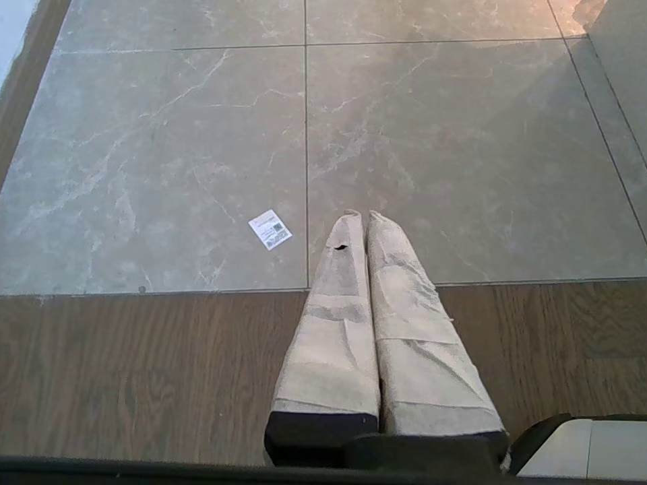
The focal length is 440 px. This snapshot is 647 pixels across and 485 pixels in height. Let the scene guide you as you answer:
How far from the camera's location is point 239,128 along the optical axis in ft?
3.007

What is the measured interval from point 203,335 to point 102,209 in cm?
32.6

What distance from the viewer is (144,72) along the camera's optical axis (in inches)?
39.23

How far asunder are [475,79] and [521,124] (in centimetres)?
15.3

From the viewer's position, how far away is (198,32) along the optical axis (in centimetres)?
106.0

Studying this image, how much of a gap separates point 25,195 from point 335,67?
695 millimetres

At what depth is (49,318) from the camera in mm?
720

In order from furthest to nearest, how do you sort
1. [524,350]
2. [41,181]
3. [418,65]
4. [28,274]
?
1. [418,65]
2. [41,181]
3. [28,274]
4. [524,350]

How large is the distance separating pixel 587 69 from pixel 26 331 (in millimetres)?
1245

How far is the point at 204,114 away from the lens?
0.935 m

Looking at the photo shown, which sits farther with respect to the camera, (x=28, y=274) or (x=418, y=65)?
(x=418, y=65)

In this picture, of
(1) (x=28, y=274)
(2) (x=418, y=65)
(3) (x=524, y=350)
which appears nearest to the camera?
(3) (x=524, y=350)

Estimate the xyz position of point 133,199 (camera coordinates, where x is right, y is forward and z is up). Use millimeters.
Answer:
(-364, 831, 82)

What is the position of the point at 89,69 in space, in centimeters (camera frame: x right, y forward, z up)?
(-53.5, 100.0, 39.6)

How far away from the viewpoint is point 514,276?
2.489ft

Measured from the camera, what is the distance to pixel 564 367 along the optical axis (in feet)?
2.256

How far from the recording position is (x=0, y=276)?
0.754 m

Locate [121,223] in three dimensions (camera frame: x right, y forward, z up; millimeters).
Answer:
(-374, 805, 33)

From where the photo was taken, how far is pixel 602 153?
2.893 ft

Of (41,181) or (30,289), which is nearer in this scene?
(30,289)

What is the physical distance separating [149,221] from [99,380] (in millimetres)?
287

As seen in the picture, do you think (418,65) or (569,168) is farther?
(418,65)

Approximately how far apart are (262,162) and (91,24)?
61.9 centimetres
